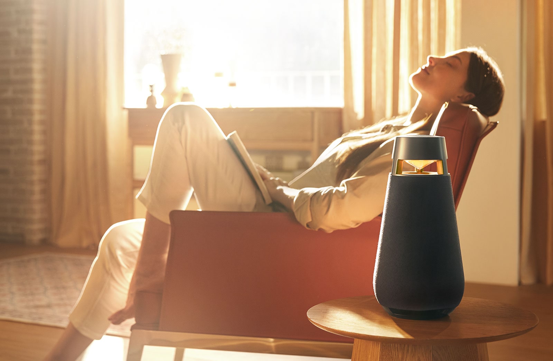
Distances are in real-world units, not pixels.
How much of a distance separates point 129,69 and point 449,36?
2.36 meters

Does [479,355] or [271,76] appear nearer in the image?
[479,355]

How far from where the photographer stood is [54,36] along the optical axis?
392cm

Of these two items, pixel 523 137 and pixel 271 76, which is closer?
pixel 523 137

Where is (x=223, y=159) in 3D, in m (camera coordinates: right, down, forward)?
(-0.14, -0.05, 1.51)

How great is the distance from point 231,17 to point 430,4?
1.51 m

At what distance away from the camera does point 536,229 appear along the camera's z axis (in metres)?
3.05

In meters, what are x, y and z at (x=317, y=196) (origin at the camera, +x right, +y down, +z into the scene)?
(0.09, 0.04, 1.30)

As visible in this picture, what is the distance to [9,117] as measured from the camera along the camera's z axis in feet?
13.2

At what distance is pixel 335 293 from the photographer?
4.29 feet

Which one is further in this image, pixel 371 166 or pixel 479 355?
pixel 371 166

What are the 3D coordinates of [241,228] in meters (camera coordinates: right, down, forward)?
(-0.08, 0.11, 1.32)

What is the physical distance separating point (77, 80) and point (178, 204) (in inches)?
110

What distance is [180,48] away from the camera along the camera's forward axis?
161 inches

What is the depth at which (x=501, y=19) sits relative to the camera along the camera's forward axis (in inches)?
117

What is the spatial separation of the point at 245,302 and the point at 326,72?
2.85 m

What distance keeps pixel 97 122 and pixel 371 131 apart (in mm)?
2522

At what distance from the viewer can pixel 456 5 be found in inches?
121

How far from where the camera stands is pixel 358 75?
3.32 meters

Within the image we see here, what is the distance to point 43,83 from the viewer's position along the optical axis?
3992 mm

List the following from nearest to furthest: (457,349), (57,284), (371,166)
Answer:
(457,349), (371,166), (57,284)

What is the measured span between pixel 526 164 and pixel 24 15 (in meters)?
3.31

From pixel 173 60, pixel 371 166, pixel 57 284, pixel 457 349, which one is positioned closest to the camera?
pixel 457 349
